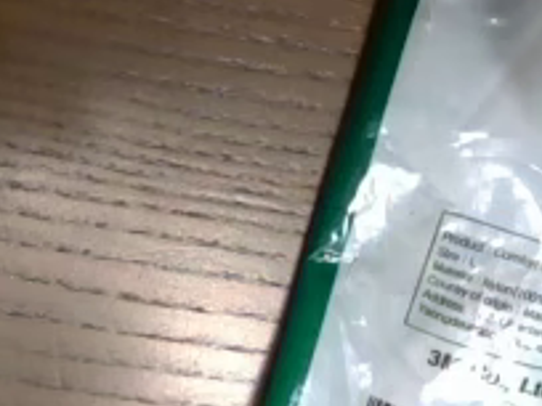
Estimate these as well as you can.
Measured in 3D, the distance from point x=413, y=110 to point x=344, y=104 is 1 cm.
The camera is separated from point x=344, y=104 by 14 cm.
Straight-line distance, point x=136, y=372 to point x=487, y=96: 8 cm.
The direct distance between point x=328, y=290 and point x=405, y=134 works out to 3 cm.
